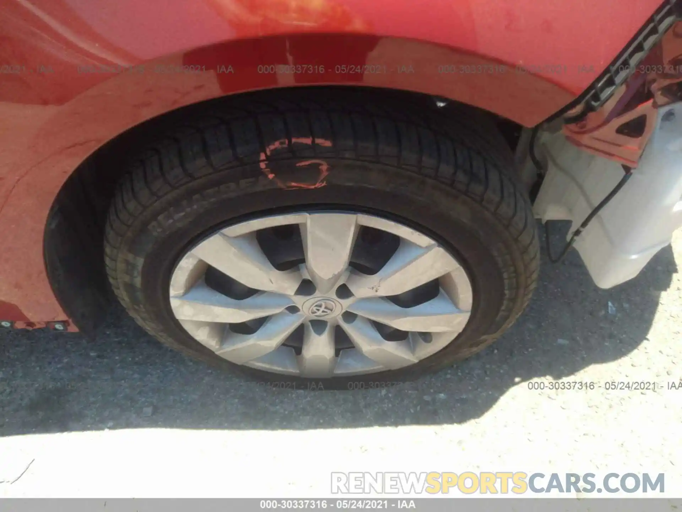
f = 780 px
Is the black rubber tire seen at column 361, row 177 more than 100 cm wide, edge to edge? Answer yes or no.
No

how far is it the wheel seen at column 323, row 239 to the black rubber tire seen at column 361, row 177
12.6 cm

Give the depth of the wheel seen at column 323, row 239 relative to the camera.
116.2 cm

